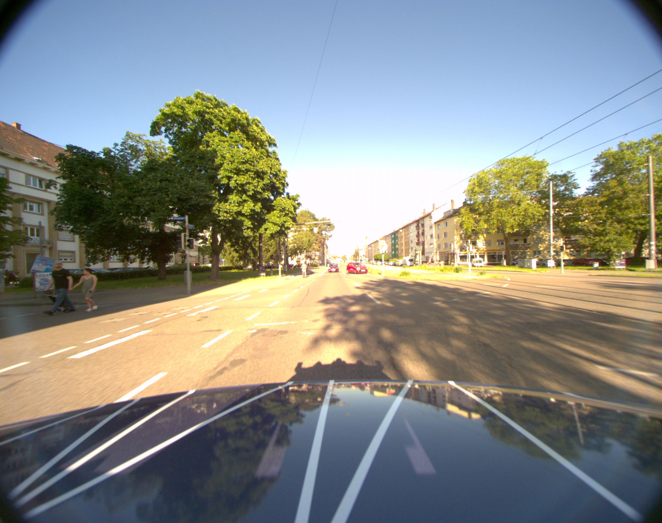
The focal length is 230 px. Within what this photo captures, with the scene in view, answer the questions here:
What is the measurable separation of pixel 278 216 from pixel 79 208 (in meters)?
12.5

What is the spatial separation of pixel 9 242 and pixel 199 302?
18.0 meters

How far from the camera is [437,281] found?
16421 mm

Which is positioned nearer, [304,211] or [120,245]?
[120,245]

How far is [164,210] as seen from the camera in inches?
526

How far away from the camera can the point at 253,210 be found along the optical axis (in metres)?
16.6

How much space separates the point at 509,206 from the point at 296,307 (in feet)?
169

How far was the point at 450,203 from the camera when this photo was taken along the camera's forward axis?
67.8m

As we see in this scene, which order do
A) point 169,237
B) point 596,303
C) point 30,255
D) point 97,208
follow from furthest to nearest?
point 30,255
point 169,237
point 97,208
point 596,303

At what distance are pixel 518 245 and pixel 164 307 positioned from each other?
214 ft

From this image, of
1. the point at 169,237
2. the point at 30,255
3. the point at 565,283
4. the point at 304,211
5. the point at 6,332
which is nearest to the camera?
the point at 6,332

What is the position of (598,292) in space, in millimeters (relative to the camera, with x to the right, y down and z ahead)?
(11730, 1222, 10238)

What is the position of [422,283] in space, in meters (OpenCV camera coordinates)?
(5.93, 1.27, 15.24)

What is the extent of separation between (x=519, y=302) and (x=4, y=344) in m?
14.4

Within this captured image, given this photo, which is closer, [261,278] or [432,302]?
[432,302]

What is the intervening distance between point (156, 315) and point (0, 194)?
70.7 ft

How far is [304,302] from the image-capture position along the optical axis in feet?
31.6

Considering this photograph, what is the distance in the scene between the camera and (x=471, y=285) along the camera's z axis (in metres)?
13.7

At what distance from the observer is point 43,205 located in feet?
101

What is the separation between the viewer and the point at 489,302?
8.22 metres

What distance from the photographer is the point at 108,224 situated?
51.7 feet

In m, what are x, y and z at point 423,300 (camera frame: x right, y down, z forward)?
(3.50, 1.41, 8.98)
